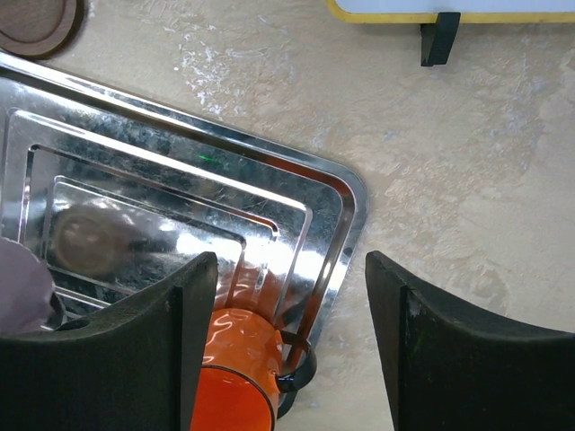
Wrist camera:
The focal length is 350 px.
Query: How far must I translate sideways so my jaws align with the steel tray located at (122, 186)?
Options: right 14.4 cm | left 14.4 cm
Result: left 14.4 cm
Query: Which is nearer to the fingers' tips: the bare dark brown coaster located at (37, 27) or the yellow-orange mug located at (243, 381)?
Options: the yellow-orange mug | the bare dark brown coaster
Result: the yellow-orange mug
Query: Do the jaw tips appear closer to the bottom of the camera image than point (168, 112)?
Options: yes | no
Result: yes
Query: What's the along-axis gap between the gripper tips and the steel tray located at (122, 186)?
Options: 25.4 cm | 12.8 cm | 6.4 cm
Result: 12.8 cm
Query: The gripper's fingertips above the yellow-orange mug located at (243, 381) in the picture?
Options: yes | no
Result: yes
